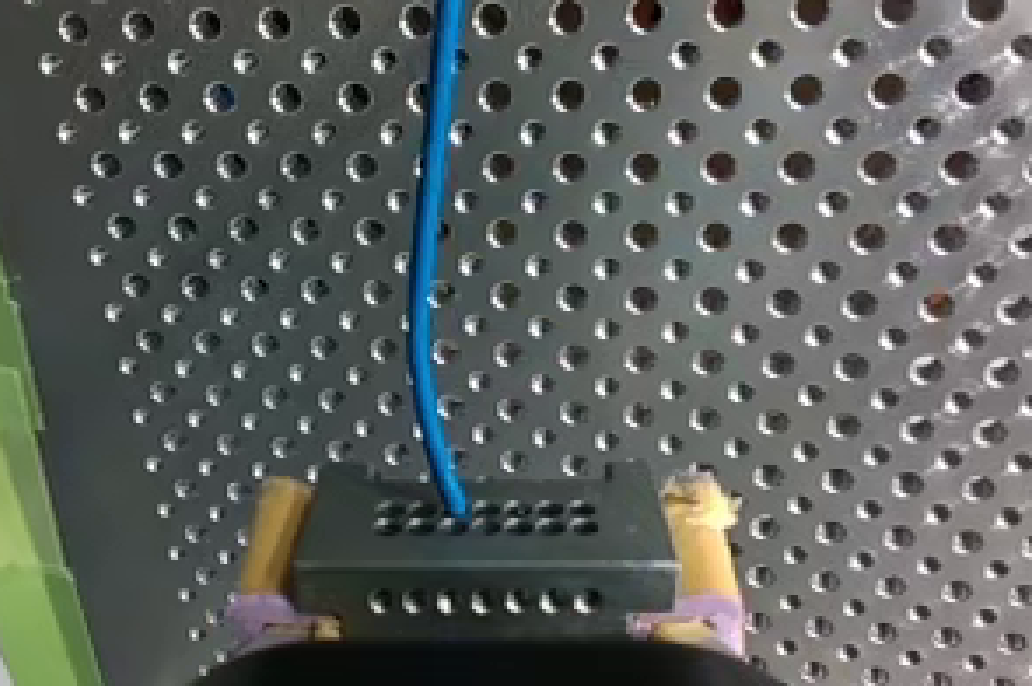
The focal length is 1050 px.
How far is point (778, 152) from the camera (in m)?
0.278
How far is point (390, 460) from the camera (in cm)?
35.3
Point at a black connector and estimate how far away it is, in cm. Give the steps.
Location: (484, 537)
Edge pixels: (291, 553), (669, 548)
Size in pixels = sqrt((669 - 291)^2 + (553 - 548)^2) = 378 px
Real size ≈ 4.1 cm
Distance = focal length * real size / size in pixels = 1050 * 4.1 / 378 = 11.4 cm
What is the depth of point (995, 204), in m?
0.276
